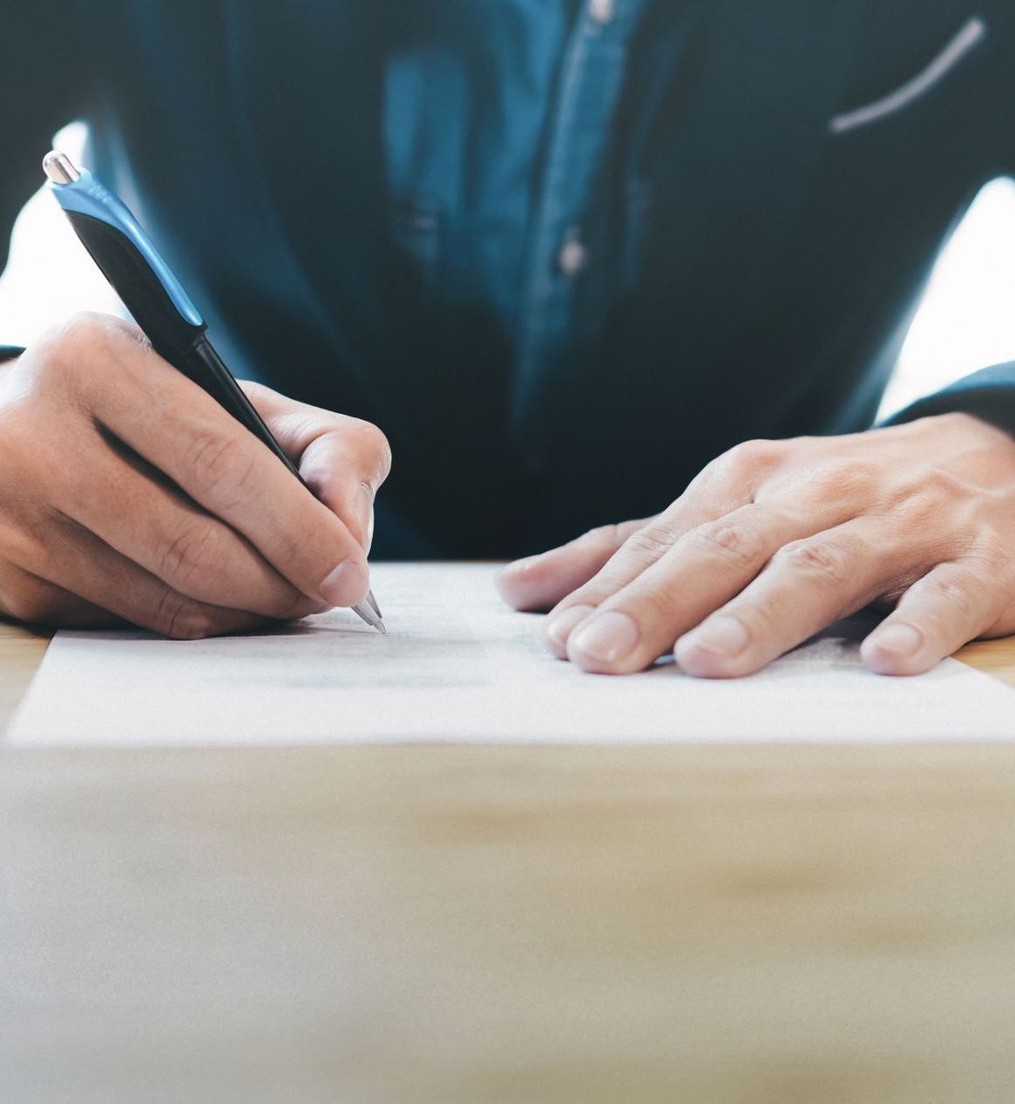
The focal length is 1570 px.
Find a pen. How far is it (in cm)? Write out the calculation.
Location: (158, 302)
Endpoints: (52, 150), (387, 631)
Span in pixels = √((387 − 52)² + (631 − 150)²) = 586 px
True span ≈ 13.2 cm
Depth = focal length × true span ÷ span in pixels = 1570 × 13.2 ÷ 586 = 35.4 cm
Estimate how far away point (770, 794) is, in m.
0.278
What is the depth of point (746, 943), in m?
0.276
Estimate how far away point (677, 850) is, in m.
0.276
